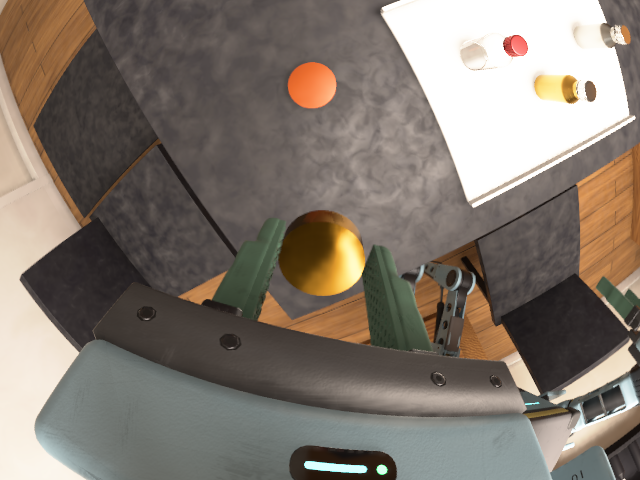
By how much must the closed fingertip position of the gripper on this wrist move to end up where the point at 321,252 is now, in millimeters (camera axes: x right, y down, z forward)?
(-2, 2, 0)

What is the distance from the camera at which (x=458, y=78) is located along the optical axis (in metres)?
0.382

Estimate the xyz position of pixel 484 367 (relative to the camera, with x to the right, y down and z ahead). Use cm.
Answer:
(4.7, 3.7, 6.7)

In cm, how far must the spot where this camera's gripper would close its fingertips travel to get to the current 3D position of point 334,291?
2.9

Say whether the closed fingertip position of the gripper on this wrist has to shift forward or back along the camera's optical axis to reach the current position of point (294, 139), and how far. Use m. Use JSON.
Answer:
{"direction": "forward", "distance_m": 0.308}

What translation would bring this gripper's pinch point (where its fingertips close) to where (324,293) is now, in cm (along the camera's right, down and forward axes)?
(0.0, 2.7, 1.3)

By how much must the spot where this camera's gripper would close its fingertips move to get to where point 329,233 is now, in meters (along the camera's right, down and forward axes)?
(0.002, -0.008, -0.005)

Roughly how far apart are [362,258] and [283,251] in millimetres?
43

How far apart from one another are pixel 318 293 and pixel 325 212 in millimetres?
48

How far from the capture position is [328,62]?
1.304 ft

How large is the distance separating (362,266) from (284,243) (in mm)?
45

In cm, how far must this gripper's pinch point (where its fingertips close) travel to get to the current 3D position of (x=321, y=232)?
1.0

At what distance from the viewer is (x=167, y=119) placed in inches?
17.49

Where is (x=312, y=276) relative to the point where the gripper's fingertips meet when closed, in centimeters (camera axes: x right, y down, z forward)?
(-0.7, 1.6, 0.8)

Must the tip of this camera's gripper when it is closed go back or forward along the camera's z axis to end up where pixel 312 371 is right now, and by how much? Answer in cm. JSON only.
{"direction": "back", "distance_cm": 9.7}

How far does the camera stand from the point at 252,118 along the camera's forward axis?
0.445 m

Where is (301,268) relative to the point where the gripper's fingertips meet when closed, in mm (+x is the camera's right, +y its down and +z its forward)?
(-13, 12, 5)

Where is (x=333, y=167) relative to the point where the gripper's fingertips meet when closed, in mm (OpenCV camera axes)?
(20, -130, 328)

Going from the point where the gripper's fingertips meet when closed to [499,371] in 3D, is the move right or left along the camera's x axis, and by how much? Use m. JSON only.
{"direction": "right", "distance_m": 0.050}

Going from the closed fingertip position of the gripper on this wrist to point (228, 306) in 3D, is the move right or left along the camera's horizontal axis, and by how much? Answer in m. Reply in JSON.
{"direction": "left", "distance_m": 0.029}
